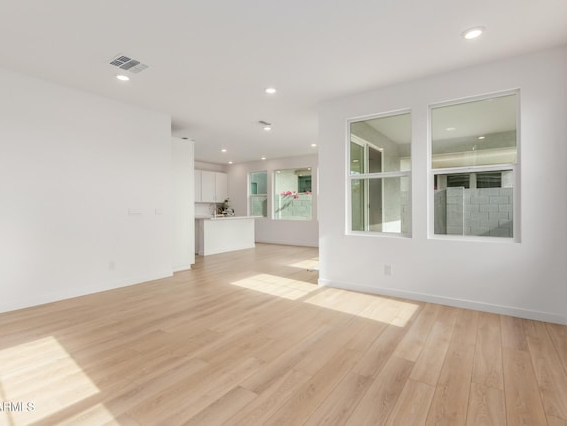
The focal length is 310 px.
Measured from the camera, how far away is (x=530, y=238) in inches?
121

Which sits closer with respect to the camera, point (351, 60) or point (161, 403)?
point (161, 403)

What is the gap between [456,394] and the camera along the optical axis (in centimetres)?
189

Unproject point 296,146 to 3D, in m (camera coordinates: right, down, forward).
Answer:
(0.33, -1.70, 7.80)

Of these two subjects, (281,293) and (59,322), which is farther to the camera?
(281,293)

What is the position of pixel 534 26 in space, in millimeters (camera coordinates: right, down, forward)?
(2146, -1593, 2622)

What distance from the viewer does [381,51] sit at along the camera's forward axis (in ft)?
9.97

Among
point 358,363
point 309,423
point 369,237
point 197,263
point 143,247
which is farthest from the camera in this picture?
point 197,263

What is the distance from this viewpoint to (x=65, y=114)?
12.7ft

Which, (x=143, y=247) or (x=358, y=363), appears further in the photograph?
(x=143, y=247)

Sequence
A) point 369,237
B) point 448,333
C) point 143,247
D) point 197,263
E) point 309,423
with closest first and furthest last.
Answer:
1. point 309,423
2. point 448,333
3. point 369,237
4. point 143,247
5. point 197,263

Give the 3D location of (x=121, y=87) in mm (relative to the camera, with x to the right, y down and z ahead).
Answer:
(-2088, -1613, 3929)

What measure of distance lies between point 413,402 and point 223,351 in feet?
4.59

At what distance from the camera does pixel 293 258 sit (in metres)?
6.89

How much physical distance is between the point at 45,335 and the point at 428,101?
4655 millimetres

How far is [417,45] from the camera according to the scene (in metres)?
2.93

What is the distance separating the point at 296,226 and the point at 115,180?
5.68 metres

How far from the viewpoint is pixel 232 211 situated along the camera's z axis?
9926 mm

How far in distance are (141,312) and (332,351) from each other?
7.06 feet

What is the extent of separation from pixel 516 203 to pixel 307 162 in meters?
6.32

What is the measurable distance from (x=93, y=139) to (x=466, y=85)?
4712 mm

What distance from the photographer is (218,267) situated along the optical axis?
591 centimetres

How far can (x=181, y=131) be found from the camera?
243 inches
